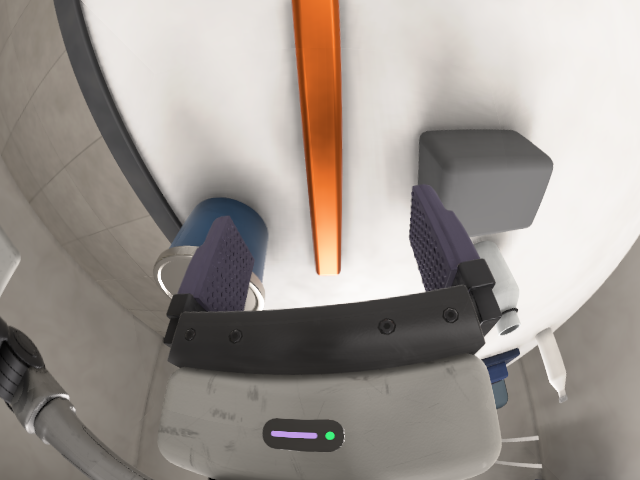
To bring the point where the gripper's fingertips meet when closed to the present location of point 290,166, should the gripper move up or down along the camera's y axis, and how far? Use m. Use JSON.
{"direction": "up", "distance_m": 0.052}

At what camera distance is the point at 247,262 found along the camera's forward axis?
0.139 metres

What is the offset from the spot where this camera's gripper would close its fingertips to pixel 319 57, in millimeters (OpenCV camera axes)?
(-2, -101, -14)

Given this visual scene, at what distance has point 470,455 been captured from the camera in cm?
3.1

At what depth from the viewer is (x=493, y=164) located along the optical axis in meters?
0.121

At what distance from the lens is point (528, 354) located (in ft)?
5.488

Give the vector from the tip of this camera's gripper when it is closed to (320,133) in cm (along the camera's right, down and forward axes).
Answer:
(-0.1, -6.4, 2.3)

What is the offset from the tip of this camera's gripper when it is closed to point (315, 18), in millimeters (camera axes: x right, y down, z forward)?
(-4, -119, -32)

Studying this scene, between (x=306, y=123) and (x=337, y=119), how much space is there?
0.067ft

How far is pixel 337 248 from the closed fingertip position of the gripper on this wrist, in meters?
0.105

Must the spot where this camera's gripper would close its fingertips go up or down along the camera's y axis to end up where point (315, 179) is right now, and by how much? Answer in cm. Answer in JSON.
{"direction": "up", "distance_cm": 3.8}

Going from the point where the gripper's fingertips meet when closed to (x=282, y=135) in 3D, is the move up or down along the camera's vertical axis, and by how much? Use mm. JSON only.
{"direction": "up", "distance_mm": 72}

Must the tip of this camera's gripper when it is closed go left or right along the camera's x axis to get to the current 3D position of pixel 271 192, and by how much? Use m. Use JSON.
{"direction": "left", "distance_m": 0.044}

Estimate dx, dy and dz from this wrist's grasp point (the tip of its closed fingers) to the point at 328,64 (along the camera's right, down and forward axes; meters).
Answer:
(0.003, -0.098, -0.011)

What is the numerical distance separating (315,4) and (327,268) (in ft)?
0.756

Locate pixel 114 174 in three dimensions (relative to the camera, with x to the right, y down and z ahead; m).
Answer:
(-1.235, -0.394, 1.071)

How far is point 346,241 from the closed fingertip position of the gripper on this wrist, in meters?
0.124

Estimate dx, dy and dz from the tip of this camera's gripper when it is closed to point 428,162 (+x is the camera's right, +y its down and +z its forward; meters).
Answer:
(0.075, -0.047, 0.024)

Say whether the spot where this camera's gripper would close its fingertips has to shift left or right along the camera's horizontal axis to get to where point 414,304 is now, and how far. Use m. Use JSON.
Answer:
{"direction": "right", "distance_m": 0.024}
